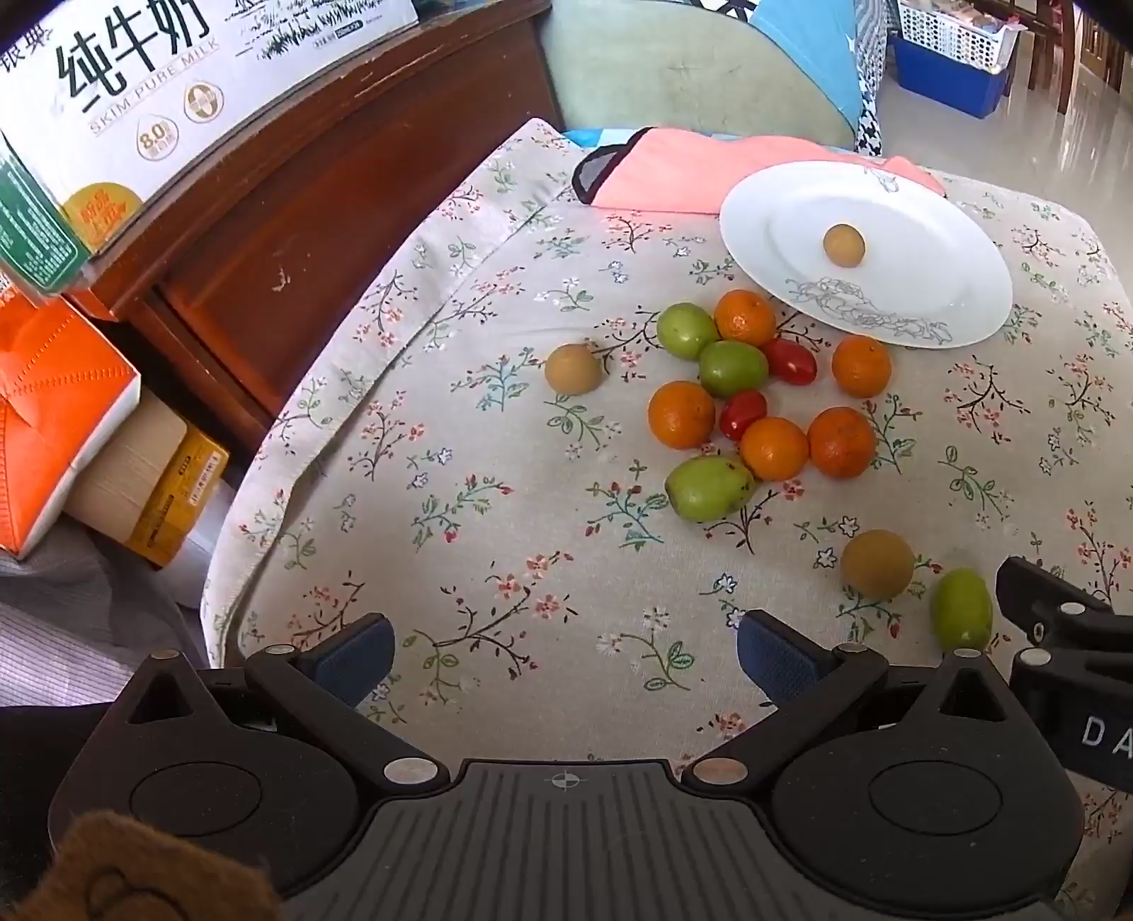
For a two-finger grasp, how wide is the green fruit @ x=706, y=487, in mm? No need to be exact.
26 mm

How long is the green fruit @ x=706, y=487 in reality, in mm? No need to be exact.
37 mm

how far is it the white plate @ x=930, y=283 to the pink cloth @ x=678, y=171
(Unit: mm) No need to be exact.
201 mm

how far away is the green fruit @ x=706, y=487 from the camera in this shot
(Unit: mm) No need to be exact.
211 mm

